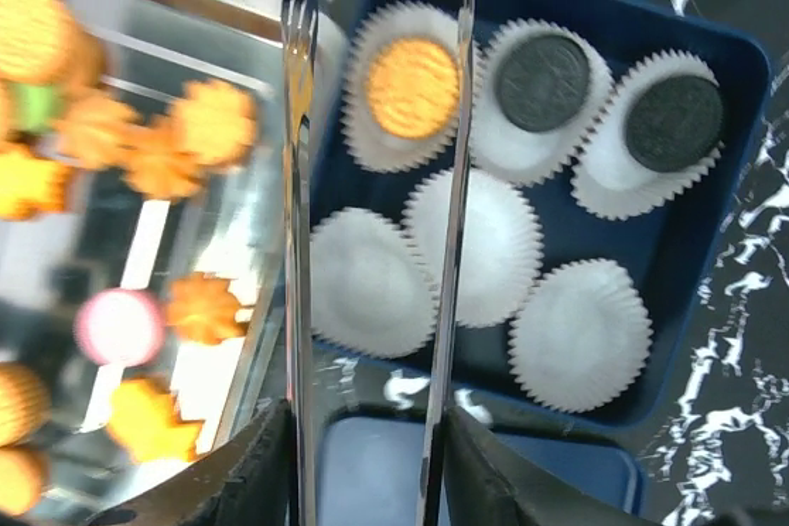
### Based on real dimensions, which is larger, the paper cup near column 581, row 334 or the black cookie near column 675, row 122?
the paper cup

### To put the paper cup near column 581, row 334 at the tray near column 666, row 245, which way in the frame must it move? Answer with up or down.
up

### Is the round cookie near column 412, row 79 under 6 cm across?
yes

